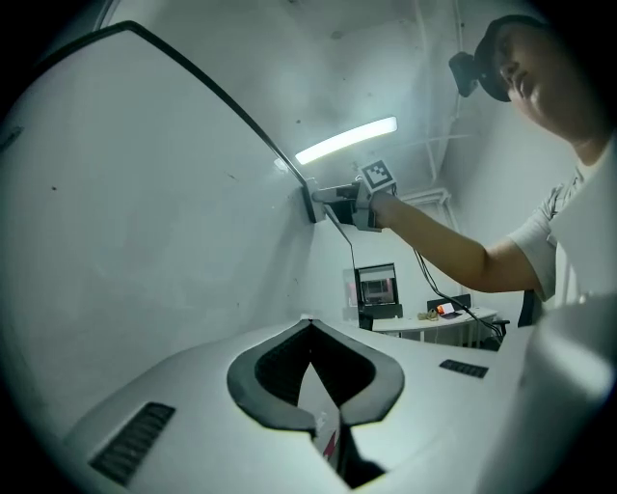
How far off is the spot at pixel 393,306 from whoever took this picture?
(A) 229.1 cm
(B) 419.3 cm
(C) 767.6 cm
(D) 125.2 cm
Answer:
(A)
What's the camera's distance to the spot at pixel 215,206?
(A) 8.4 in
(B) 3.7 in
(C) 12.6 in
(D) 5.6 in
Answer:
(D)
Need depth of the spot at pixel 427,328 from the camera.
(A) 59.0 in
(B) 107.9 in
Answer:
(A)
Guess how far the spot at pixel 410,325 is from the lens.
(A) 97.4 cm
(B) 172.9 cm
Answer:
(B)
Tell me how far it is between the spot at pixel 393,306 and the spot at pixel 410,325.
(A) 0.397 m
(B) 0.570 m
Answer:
(B)
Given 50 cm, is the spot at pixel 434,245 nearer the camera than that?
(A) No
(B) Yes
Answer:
(B)
